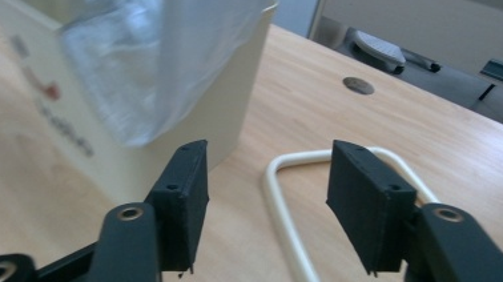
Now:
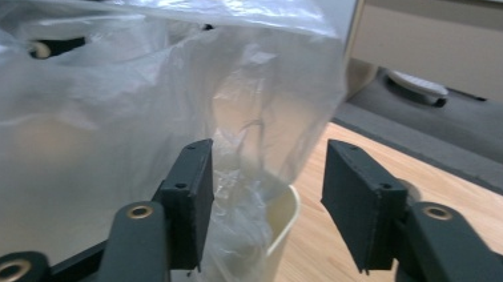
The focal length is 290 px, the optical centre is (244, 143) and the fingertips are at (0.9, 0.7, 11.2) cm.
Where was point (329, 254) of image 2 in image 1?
[294, 117]
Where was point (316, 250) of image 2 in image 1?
[282, 115]
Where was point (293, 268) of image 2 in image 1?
[261, 122]
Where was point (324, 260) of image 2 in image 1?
[289, 120]
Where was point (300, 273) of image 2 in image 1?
[267, 125]
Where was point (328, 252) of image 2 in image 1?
[294, 115]
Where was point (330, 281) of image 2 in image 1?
[294, 133]
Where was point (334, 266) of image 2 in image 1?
[299, 125]
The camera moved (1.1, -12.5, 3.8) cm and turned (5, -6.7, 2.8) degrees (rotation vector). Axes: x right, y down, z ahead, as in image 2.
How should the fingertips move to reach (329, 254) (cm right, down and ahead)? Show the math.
Same point in image 1: (294, 117)
Lens distortion: small
Corrected for the turn = (294, 117) rotated by (-5, 6.7, -2.8) degrees = (329, 139)
Disparity in y = 139 - 254 = -115 px
Pixels from centre = 139 - 143 = -4 px
Depth = (focal length · move down - pixels from centre · move ahead) / disparity = (290 · (-12.5) - (-4) · 3.8) / (-115) = (-3625 - (-15.2)) / (-115) = -3609.8 / (-115) = 31.4 cm
Right of the camera = (x - centre x) · depth / focal length = (329 - 244) · 31.4 / 290 = 9.2 cm
Down from the camera = (y - centre y) · depth / focal length = (254 - 143) · 31.4 / 290 = 12.0 cm
Offset = (right, down, depth) - fingertips = (9.2, 12.0, 31.4) - (0.9, 0.7, 11.2) = (8.3, 11.3, 20.2) cm
Between the fingers? no
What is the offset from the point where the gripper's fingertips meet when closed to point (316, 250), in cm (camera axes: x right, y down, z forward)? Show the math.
Same point in image 1: (282, 115)
Lens distortion: small
Corrected for the turn = (282, 115) rotated by (-5, 6.7, -2.8) degrees = (316, 137)
Disparity in y = 137 - 250 = -113 px
Pixels from centre = 137 - 143 = -6 px
Depth = (focal length · move down - pixels from centre · move ahead) / disparity = (290 · (-12.5) - (-6) · 3.8) / (-113) = (-3625 - (-22.8)) / (-113) = -3602.2 / (-113) = 31.9 cm
Right of the camera = (x - centre x) · depth / focal length = (316 - 244) · 31.9 / 290 = 7.9 cm
Down from the camera = (y - centre y) · depth / focal length = (250 - 143) · 31.9 / 290 = 11.8 cm
Offset = (right, down, depth) - fingertips = (7.9, 11.8, 31.9) - (0.9, 0.7, 11.2) = (7.0, 11.1, 20.7) cm
Between the fingers? no
